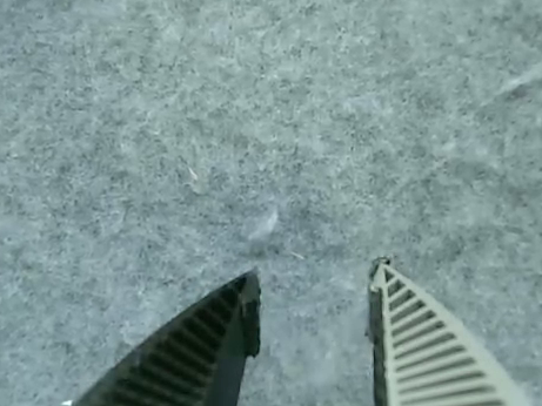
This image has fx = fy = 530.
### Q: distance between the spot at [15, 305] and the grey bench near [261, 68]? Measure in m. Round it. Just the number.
0.10

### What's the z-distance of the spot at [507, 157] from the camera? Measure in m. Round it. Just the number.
0.14

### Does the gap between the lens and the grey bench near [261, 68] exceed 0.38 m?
no

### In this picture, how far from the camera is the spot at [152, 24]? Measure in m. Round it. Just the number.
0.17

